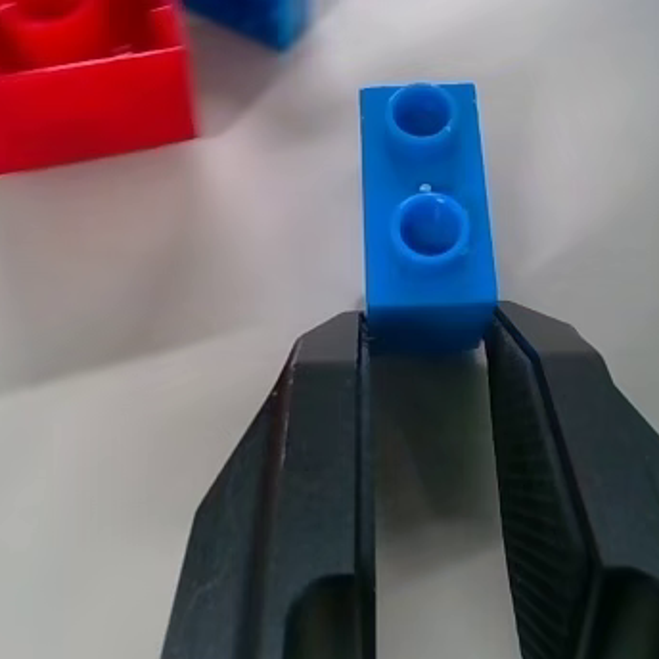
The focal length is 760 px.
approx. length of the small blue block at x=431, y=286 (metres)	0.036
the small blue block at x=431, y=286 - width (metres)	0.016
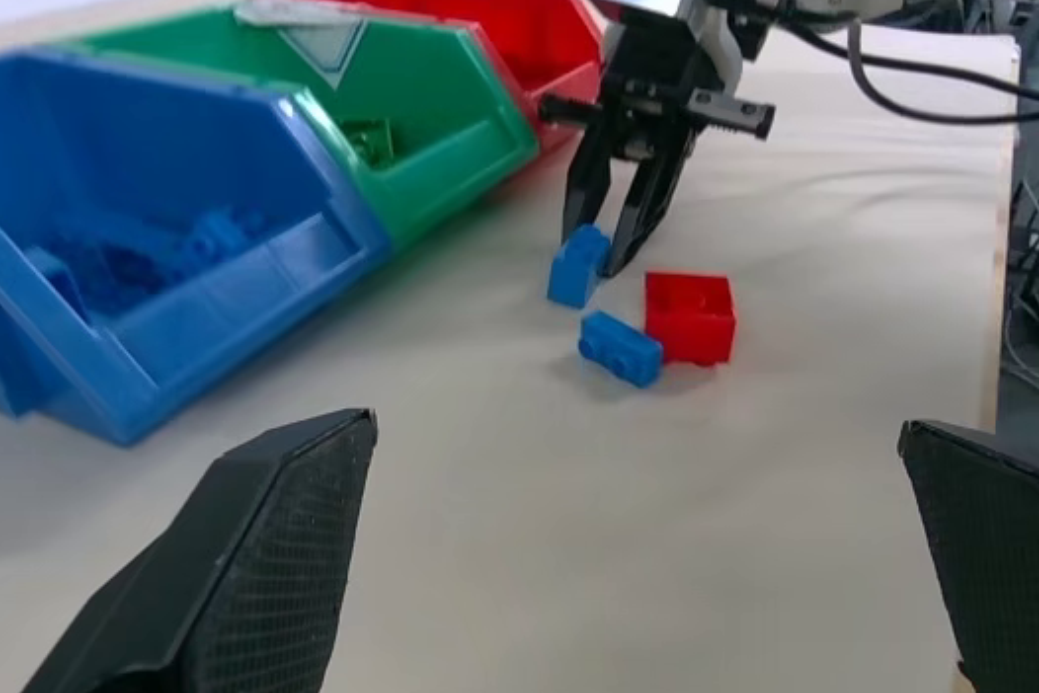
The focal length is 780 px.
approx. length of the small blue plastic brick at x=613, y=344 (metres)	0.032
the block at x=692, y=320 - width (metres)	0.030
